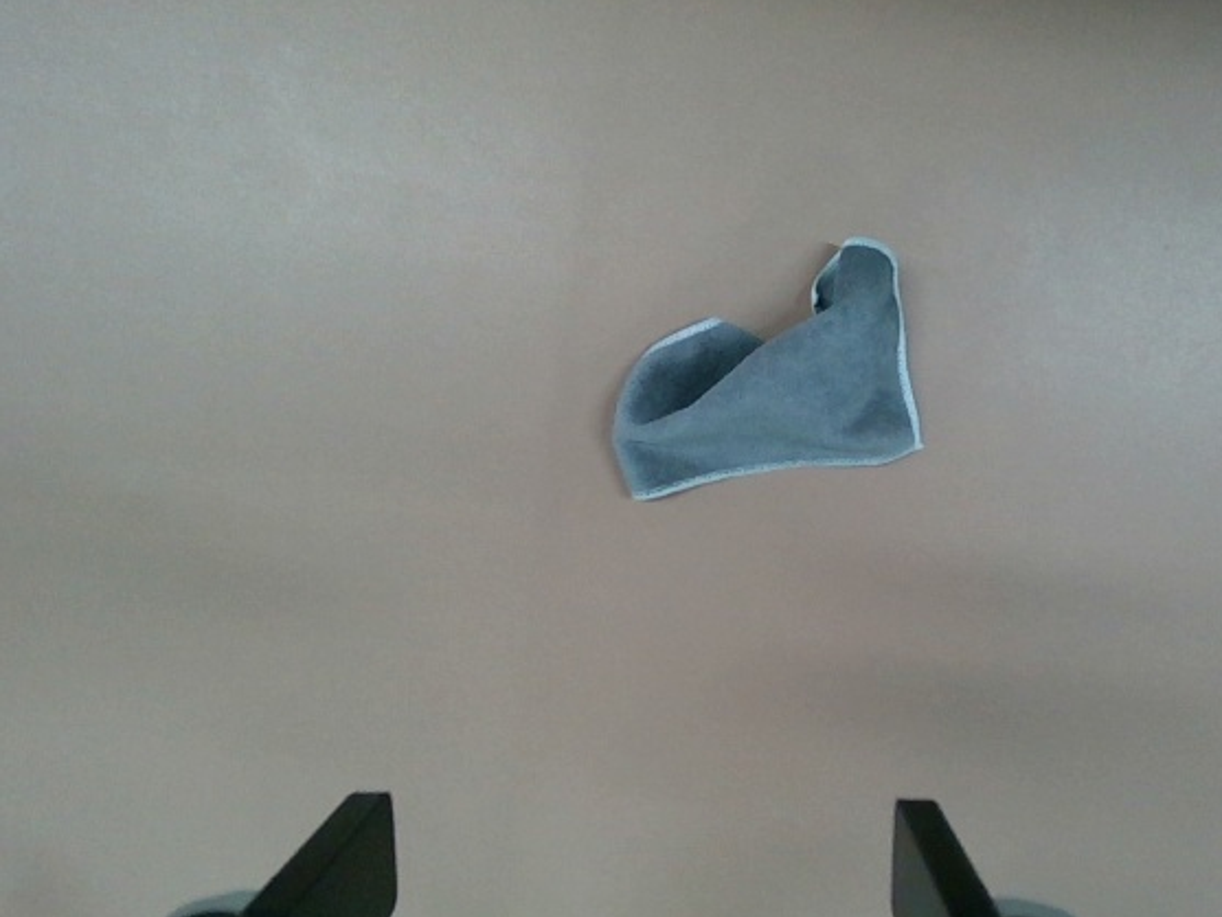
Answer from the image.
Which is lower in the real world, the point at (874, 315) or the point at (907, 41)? point at (907, 41)
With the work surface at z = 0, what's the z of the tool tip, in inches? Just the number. 16.9
